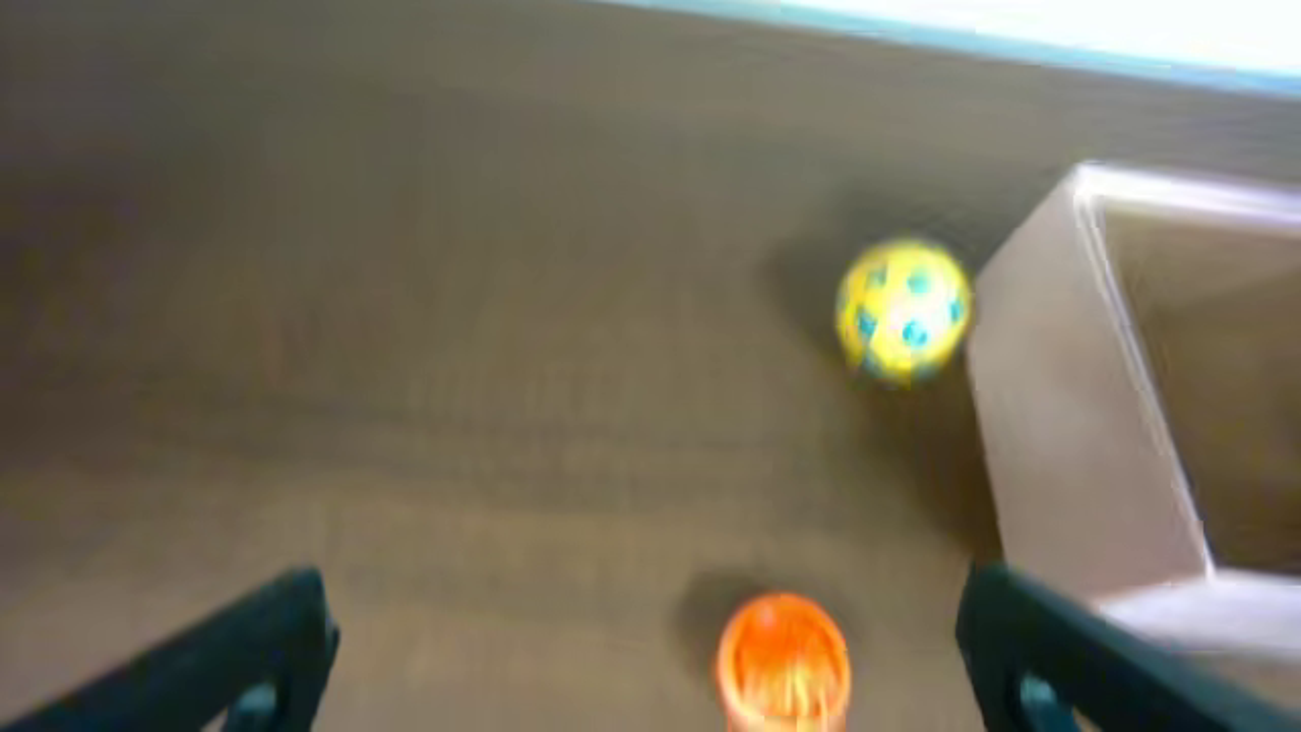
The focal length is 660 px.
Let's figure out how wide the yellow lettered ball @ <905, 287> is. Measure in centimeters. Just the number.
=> 6
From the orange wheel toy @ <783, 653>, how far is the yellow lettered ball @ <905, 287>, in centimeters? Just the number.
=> 17
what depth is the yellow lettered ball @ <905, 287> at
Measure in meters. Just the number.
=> 0.31
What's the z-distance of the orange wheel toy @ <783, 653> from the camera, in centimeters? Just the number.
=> 26
